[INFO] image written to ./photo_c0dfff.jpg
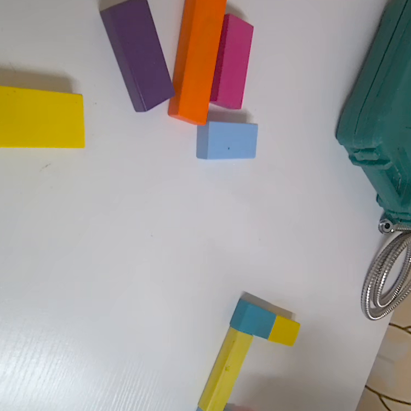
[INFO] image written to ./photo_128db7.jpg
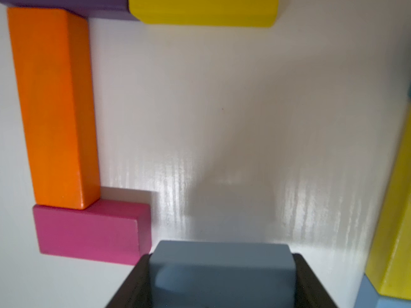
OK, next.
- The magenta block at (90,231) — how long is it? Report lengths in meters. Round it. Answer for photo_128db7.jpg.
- Somewhere around 0.07 m.
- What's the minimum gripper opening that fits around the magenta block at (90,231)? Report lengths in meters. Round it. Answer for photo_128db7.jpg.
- About 0.03 m across.
